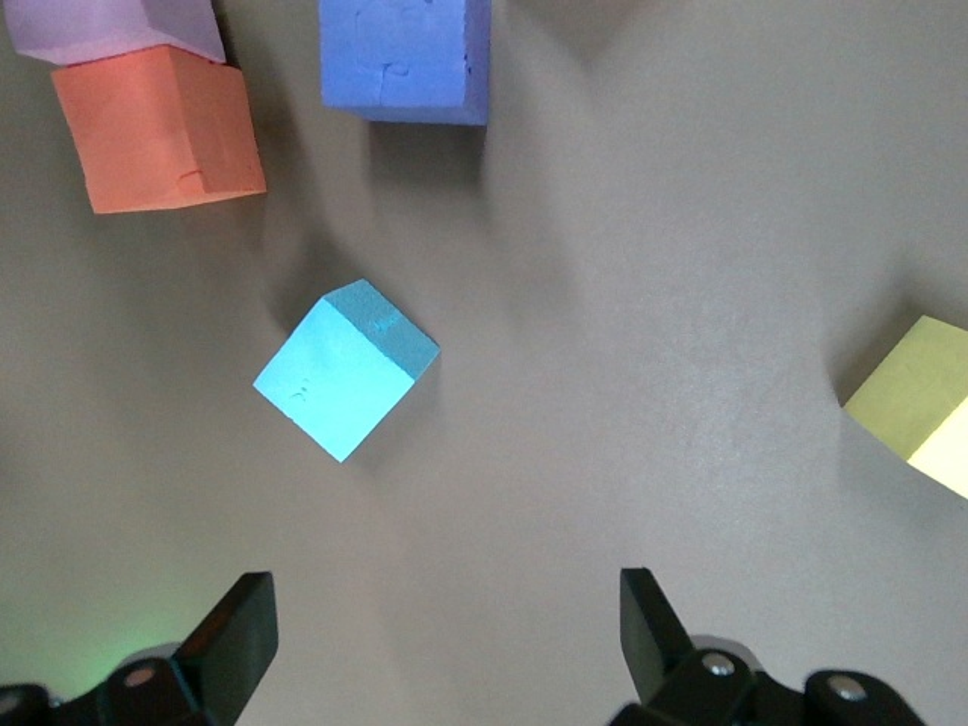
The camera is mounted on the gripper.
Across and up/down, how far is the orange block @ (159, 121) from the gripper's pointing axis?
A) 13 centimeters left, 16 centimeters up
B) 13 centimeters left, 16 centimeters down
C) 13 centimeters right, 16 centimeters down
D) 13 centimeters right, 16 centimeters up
A) 13 centimeters left, 16 centimeters up
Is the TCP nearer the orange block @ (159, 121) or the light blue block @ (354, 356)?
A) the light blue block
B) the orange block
A) the light blue block
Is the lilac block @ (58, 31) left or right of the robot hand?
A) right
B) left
B) left
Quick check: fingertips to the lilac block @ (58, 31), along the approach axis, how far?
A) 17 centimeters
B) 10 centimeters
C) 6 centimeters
B) 10 centimeters
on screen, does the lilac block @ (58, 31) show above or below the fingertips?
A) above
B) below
A) above
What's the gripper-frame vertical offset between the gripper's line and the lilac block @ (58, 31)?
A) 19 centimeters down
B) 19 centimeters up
B) 19 centimeters up
